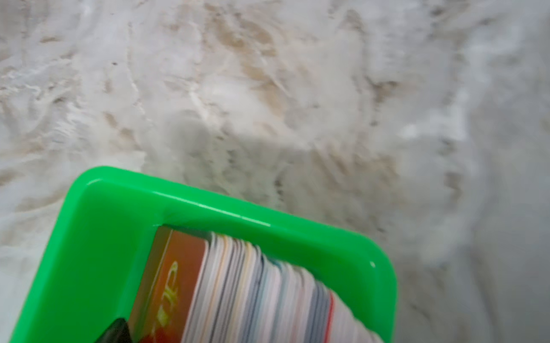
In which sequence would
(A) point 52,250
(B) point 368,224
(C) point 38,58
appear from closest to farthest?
(A) point 52,250 → (B) point 368,224 → (C) point 38,58

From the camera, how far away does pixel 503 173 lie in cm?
12.6

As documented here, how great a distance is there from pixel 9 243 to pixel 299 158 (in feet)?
0.451

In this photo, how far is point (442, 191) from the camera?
0.124 m

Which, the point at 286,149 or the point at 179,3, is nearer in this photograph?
the point at 286,149

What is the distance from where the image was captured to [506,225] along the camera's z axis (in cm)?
12.0

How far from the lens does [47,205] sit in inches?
4.73

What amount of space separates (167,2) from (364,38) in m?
0.105

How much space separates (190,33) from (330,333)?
0.141 m

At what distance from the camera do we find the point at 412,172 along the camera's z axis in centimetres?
12.6

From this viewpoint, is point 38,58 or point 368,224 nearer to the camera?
point 368,224

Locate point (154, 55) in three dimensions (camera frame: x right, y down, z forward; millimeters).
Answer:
(-64, -57, 142)

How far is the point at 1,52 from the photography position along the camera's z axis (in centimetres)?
14.4

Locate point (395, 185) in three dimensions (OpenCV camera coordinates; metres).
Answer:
(0.047, 0.005, 0.124)

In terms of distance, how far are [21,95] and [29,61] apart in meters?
0.020

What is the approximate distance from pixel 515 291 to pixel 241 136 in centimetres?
11.4

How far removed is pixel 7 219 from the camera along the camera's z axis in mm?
118

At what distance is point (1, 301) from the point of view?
0.108m

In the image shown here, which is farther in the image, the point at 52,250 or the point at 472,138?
the point at 472,138

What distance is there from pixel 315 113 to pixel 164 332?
0.101m

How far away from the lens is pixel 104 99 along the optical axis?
0.444 ft

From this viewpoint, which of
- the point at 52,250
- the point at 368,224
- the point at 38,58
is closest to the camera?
the point at 52,250

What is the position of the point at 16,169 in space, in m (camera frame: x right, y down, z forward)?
(-0.128, -0.001, 0.125)
